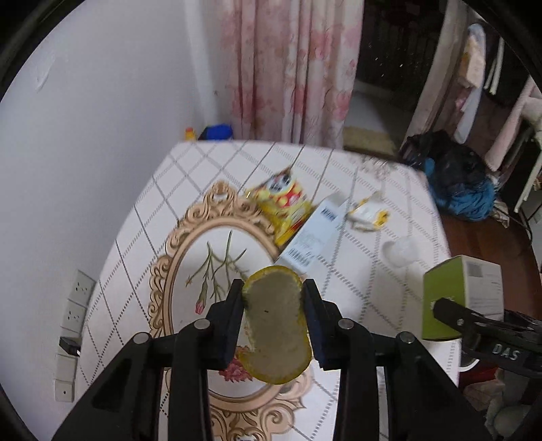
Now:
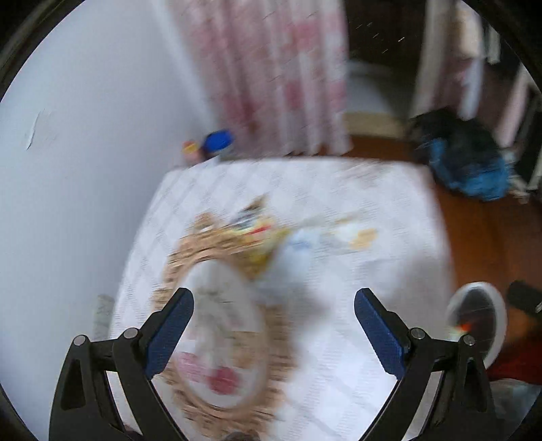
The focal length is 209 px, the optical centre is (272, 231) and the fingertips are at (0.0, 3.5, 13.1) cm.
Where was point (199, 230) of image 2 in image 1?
[213, 197]
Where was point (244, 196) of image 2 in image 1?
[262, 171]
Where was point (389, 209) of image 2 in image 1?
[399, 200]
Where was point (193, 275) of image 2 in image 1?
[204, 242]
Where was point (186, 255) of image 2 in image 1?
[197, 221]
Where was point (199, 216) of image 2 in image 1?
[214, 183]
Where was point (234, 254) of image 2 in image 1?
[253, 222]
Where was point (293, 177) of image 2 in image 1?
[311, 161]
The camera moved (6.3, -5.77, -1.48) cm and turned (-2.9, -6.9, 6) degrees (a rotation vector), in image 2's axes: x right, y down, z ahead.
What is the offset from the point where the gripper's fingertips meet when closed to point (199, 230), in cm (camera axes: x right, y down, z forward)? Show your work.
Match in image 1: (213, 197)
Lens distortion: small
Without the rotation = (213, 197) rotated by (2.9, 6.9, -6) degrees = (235, 192)
Shift in y = 192 - 230 = -38 px
Pixels from centre = 192 - 231 = -39 px
Depth = (focal length * move down - pixels from centre * move ahead) / shift = (209 * (-5.77) - (-39) * (-1.48)) / (-38) = (-1205.93 - 57.72) / (-38) = -1263.65 / (-38) = 33.3 cm
Right of the camera: about -12.1 cm
Down from the camera: about -0.1 cm
From the fingertips = (right, down, depth) - fingertips = (-12.1, -0.1, 33.3) - (0.0, 3.5, 13.1) = (-12.1, -3.6, 20.2) cm
Would the fingertips close on that exact spot? no
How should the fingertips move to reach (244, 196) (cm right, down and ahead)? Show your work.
Match in image 1: (262, 171)
Lens distortion: small
Without the rotation = (262, 171) rotated by (2.9, 6.9, -6) degrees = (280, 159)
Shift in y = 159 - 196 = -37 px
Pixels from centre = 159 - 231 = -72 px
Depth = (focal length * move down - pixels from centre * move ahead) / shift = (209 * (-5.77) - (-72) * (-1.48)) / (-37) = (-1205.93 - 106.56) / (-37) = -1312.49 / (-37) = 35.5 cm
Right of the camera = (x - centre x) * depth / focal length = (244 - 272) * 35.5 / 209 = -4.8 cm
Down from the camera = (y - centre y) * depth / focal length = (196 - 231) * 35.5 / 209 = -5.9 cm
From the fingertips = (right, down, depth) - fingertips = (-4.8, -5.9, 35.5) - (0.0, 3.5, 13.1) = (-4.8, -9.4, 22.4) cm
Would the fingertips close on that exact spot? no
